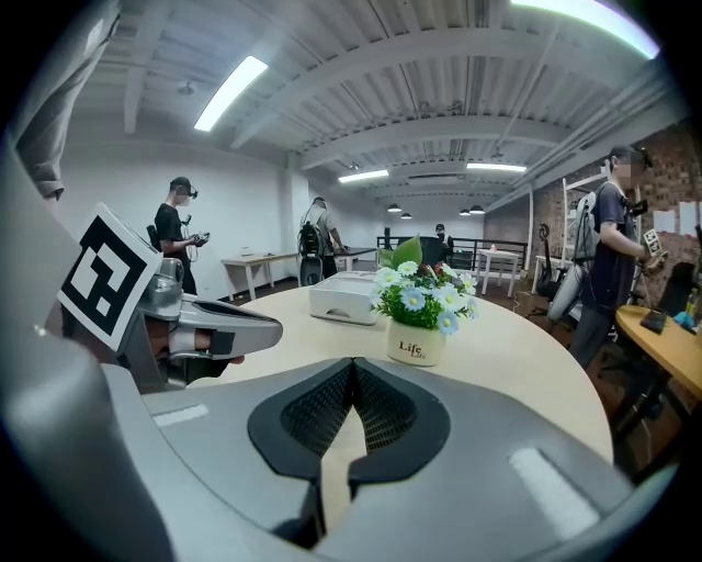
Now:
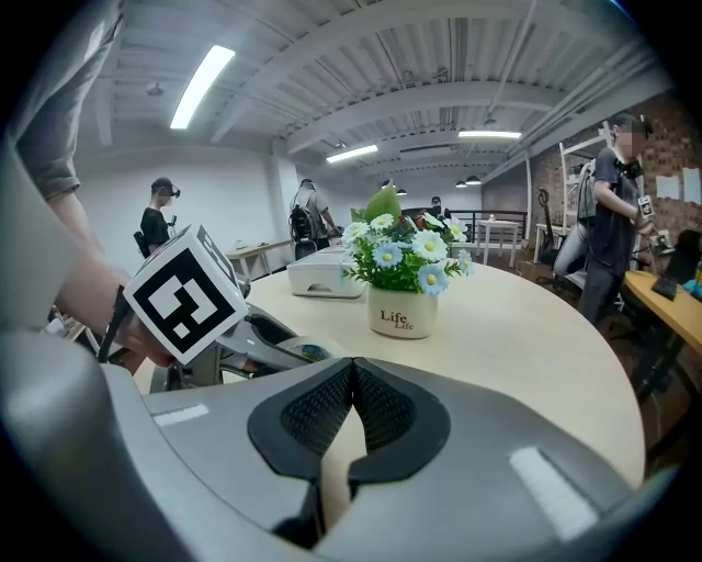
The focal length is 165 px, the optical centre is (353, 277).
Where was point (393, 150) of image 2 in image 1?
[402, 176]
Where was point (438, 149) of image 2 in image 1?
[445, 178]
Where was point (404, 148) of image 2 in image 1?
[413, 175]
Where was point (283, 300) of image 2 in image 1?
[301, 319]
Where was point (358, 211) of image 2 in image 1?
[385, 253]
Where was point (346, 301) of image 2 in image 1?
[362, 327]
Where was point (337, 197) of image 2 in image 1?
[344, 215]
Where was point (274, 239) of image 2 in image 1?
[280, 251]
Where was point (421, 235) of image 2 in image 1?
[444, 290]
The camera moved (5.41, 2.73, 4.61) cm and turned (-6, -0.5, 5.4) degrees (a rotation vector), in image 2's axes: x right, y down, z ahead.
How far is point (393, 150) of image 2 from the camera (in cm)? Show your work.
Same point in image 1: (402, 176)
Lens distortion: too large to triangulate
Estimated depth ~ 383.4 cm
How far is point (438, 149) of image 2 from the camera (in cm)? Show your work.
Same point in image 1: (445, 178)
Lens distortion: too large to triangulate
Estimated depth ~ 333.7 cm
